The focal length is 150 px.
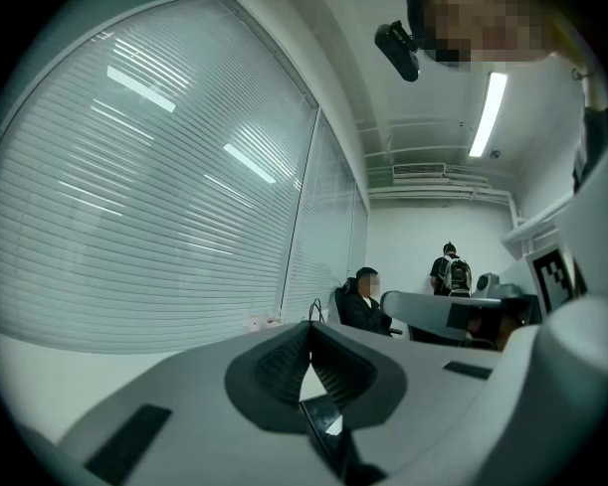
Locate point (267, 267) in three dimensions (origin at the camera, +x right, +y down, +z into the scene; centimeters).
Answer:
(-15.8, 10.7, 62.8)

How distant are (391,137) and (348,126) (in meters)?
0.93

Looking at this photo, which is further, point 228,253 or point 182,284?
point 228,253

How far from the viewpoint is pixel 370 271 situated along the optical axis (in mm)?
1270

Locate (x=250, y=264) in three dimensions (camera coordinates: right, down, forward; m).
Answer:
(-0.206, 0.084, 0.554)

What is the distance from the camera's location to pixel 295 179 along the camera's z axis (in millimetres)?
764

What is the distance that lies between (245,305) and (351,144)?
79.14 inches

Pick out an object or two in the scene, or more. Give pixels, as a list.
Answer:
- telephone (325,439)

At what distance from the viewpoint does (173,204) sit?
0.31 meters

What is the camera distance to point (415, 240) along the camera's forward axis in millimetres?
2237

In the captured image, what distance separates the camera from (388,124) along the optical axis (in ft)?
5.62

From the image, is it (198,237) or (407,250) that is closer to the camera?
(198,237)

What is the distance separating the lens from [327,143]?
111.5 centimetres

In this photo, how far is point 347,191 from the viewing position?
1.57m

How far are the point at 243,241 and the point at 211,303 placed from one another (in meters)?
0.24

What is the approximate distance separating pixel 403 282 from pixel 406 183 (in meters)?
1.67

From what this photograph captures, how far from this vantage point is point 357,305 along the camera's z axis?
1.12m
